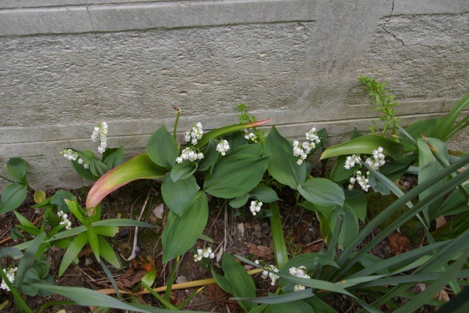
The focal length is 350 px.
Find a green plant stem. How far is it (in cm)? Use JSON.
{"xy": [278, 236], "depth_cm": 63.1}
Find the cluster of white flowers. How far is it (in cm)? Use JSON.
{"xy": [306, 145], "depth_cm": 60.7}
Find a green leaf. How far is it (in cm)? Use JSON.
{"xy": [430, 172], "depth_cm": 55.6}
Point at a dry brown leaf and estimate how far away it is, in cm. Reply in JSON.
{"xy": [260, 251], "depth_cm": 66.5}
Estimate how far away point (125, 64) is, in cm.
56.5
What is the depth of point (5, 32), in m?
0.50
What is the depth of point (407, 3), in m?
0.54
